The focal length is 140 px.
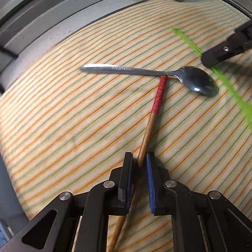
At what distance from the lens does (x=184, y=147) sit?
0.12m

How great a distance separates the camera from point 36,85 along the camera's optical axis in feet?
0.55

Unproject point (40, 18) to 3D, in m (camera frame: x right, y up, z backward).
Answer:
(-0.216, 0.253, -0.226)

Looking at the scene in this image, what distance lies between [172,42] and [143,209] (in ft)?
0.64

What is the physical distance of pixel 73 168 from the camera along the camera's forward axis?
0.435 ft

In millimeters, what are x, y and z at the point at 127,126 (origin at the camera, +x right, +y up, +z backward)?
(1, 0, -137)

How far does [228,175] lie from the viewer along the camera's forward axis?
0.350 ft

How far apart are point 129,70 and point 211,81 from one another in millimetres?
92

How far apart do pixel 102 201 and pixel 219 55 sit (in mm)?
159

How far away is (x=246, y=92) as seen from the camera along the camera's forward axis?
0.12 meters

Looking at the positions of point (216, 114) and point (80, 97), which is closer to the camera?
point (216, 114)

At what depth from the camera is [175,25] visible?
16.5 centimetres

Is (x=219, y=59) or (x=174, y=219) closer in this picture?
(x=174, y=219)

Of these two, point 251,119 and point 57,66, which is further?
point 57,66

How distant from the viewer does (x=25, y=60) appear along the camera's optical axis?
0.25 metres

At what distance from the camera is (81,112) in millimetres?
147

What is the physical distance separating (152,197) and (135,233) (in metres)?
0.07

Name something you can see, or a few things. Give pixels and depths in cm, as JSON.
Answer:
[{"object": "wooden chopstick", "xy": [150, 125], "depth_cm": 12.9}, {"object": "striped cloth", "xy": [72, 116], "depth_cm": 14.7}]
